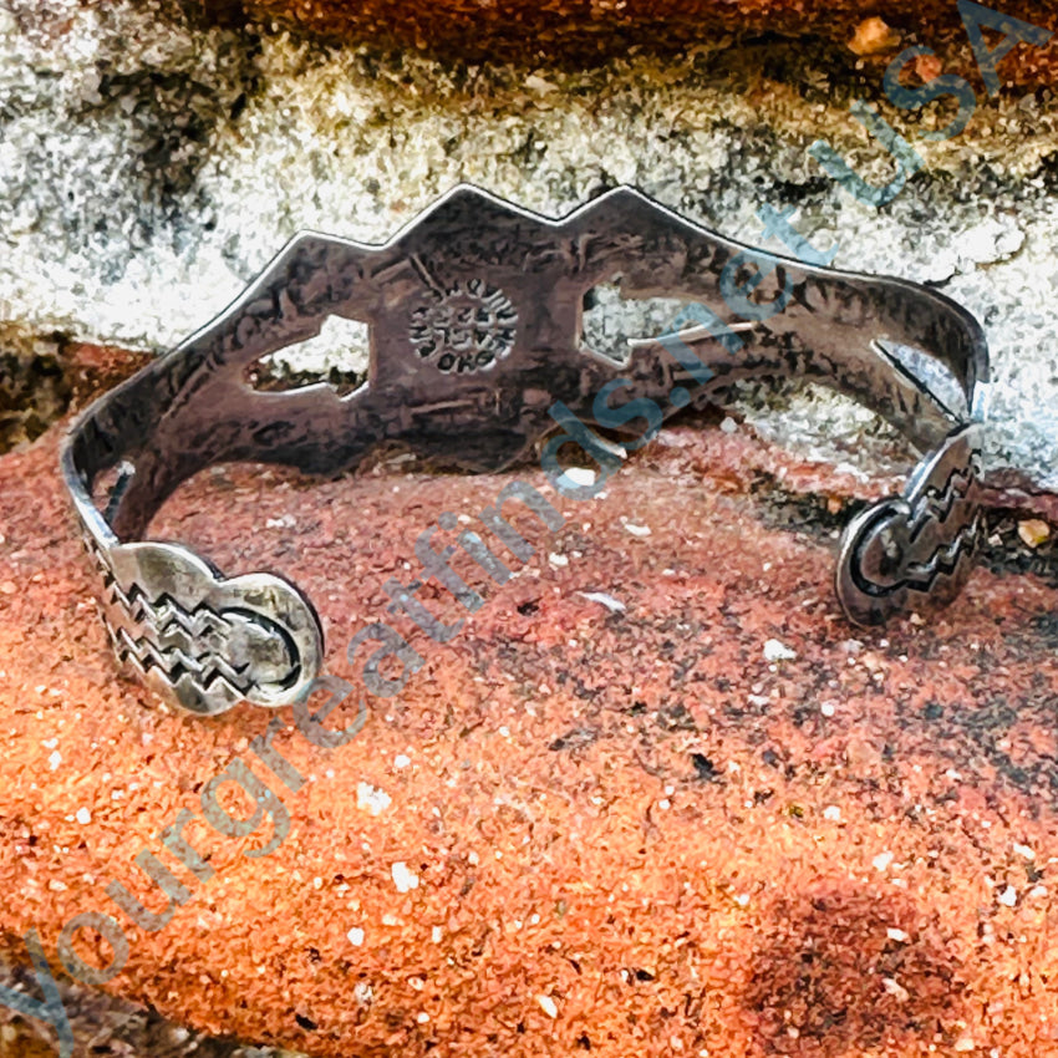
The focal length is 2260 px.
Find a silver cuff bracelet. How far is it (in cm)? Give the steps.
Pixel: (497, 403)
Endpoints: (67, 478), (982, 335)
Apparent size = sqrt((982 - 67)^2 + (478 - 335)^2) = 926 px
Actual size: about 6.0 cm
Distance from the camera = focal length * actual size / apparent size = 2260 * 6.0 / 926 = 14.6 cm
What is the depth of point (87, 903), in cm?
13.0
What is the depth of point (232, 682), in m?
0.128
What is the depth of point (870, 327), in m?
0.146
